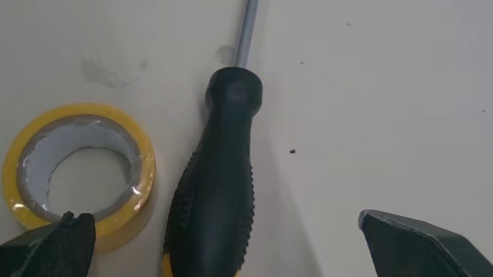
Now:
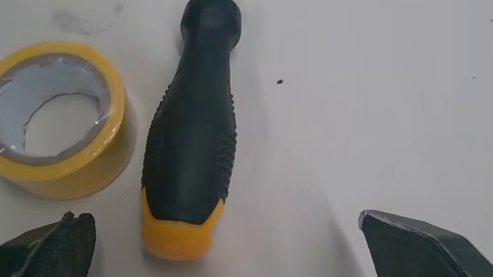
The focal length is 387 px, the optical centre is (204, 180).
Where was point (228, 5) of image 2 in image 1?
[252, 80]
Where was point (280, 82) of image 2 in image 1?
[293, 151]
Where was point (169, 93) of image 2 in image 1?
[193, 163]
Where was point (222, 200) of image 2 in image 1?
[239, 270]
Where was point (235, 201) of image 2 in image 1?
[245, 264]
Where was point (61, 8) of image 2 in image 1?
[90, 58]
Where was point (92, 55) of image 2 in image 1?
[124, 119]
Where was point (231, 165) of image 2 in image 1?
[248, 236]
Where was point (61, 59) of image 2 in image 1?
[97, 122]
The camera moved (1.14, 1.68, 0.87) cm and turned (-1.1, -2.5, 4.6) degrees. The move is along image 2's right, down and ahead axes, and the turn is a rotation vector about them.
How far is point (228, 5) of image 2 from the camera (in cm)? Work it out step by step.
Same point in image 1: (252, 80)
Lens distortion: small
With the camera's turn undone = (252, 80) rotated by (1.1, 2.5, -4.6) degrees = (261, 67)
Shift in y = 67 - 5 = 62 px
Pixels from centre = 67 - 180 = -113 px
Depth = (focal length · move down - pixels from centre · move ahead) / shift = (387 · 1.68 - (-113) · 0.87) / 62 = (650.16 - (-98.31)) / 62 = 748.47 / 62 = 12.1 cm
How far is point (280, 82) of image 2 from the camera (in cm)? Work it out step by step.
Same point in image 1: (293, 151)
Lens distortion: small
With the camera's turn undone = (293, 151) rotated by (1.1, 2.5, -4.6) degrees = (308, 135)
Shift in y = 135 - 82 = 53 px
Pixels from centre = 135 - 180 = -45 px
Depth = (focal length · move down - pixels from centre · move ahead) / shift = (387 · 1.68 - (-45) · 0.87) / 53 = (650.16 - (-39.15)) / 53 = 689.31 / 53 = 13.0 cm
